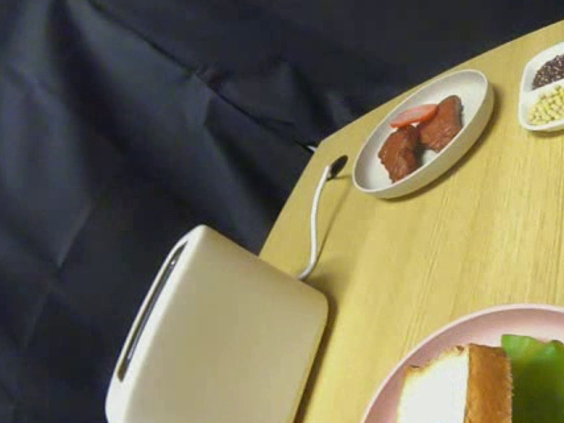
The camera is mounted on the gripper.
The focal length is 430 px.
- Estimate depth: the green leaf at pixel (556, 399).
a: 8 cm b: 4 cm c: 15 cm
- c
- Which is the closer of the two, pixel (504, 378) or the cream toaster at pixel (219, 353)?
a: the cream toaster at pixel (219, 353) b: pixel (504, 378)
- b
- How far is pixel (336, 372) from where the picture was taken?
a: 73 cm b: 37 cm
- b
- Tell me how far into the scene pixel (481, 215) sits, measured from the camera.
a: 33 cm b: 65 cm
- a
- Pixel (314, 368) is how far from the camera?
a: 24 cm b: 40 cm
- b
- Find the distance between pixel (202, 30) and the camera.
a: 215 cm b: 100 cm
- b
